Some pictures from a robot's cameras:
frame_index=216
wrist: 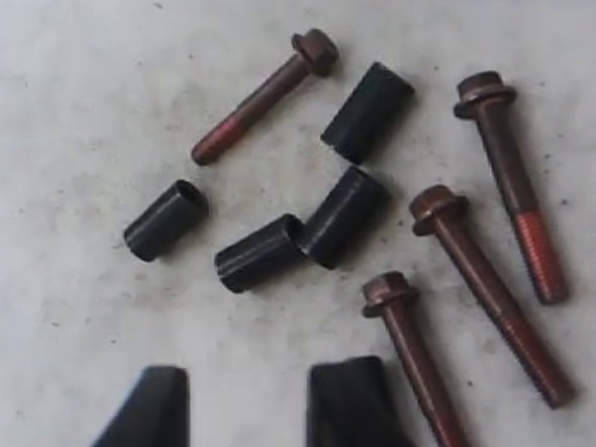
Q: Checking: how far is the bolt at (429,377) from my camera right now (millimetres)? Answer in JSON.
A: {"answer_mm": 266}
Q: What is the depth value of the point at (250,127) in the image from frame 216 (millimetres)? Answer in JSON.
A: {"answer_mm": 332}
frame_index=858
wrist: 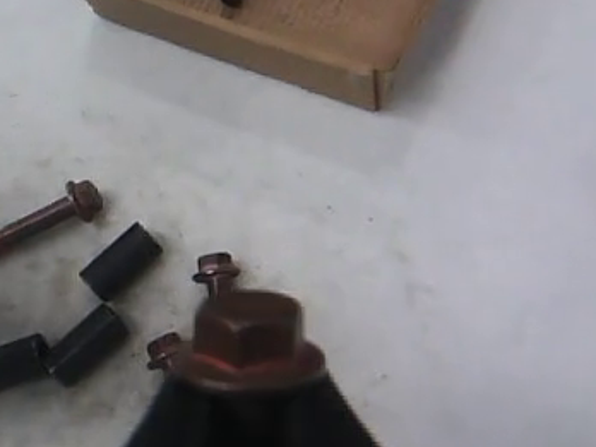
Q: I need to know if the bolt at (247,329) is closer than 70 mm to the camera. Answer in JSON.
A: {"answer": false}
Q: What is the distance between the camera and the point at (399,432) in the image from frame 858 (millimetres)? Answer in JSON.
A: {"answer_mm": 335}
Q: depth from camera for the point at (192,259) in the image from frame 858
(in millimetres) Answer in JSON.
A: {"answer_mm": 364}
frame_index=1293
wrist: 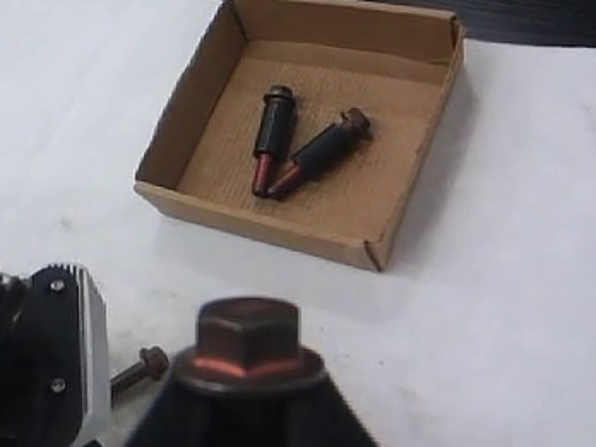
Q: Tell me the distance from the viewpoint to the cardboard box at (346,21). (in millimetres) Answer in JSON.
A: {"answer_mm": 516}
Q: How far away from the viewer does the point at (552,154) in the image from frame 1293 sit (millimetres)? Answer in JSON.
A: {"answer_mm": 473}
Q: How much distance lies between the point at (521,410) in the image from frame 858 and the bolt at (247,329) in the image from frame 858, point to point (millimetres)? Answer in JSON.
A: {"answer_mm": 253}
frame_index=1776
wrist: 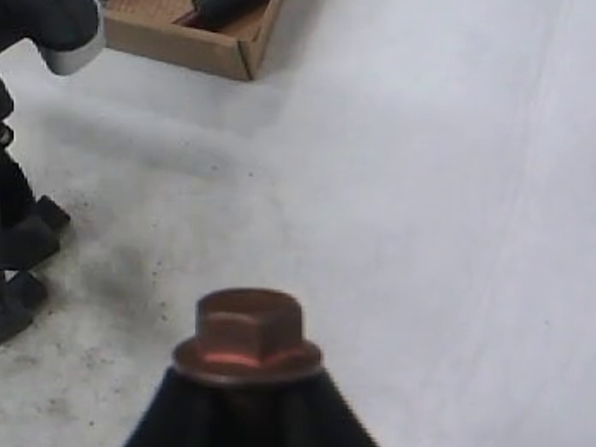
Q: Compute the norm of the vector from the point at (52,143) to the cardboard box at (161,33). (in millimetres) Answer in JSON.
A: {"answer_mm": 82}
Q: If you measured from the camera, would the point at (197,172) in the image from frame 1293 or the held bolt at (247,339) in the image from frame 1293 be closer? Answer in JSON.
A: {"answer": "held bolt at (247,339) in the image from frame 1293"}
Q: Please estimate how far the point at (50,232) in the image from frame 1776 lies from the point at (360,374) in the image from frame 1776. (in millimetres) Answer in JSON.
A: {"answer_mm": 150}
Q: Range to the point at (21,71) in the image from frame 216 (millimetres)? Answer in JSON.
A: {"answer_mm": 419}
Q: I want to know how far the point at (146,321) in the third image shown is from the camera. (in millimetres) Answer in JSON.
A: {"answer_mm": 495}
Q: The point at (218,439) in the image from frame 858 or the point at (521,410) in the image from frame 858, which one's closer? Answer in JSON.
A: {"answer": "point at (218,439) in the image from frame 858"}
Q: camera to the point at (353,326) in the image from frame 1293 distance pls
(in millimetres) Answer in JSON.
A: {"answer_mm": 460}
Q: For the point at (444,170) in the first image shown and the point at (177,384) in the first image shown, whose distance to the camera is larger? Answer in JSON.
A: {"answer": "point at (444,170) in the first image shown"}
